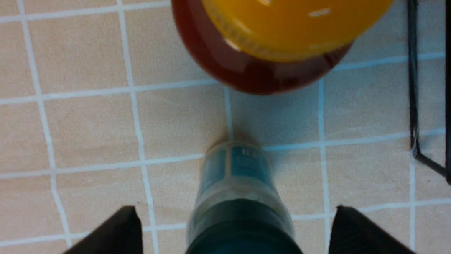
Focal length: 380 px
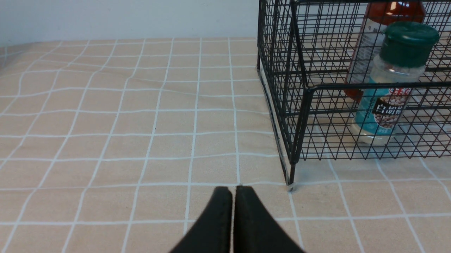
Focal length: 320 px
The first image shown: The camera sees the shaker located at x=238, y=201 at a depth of 0.122 meters.
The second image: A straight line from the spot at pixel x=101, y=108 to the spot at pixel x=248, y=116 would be 0.187 meters long.
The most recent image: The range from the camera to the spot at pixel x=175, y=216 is 0.282 meters.
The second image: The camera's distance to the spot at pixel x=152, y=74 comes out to 0.476 meters.
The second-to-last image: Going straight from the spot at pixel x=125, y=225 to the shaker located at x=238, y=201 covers 0.038 meters.
